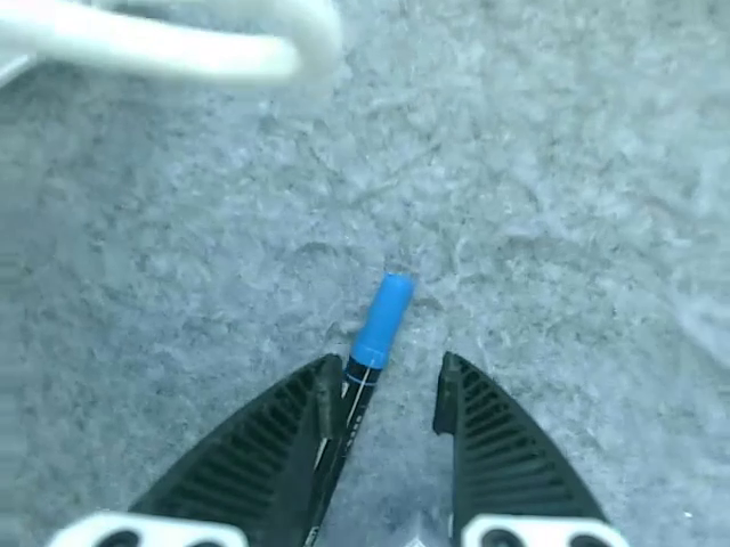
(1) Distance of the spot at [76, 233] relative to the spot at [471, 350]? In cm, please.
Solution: 12.6
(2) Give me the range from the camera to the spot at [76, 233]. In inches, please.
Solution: 6.3
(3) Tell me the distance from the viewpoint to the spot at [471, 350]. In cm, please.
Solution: 14.5
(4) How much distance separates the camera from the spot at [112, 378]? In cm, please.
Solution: 16.2
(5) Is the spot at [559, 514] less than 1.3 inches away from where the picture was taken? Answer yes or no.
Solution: No.
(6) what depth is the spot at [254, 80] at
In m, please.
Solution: 0.150
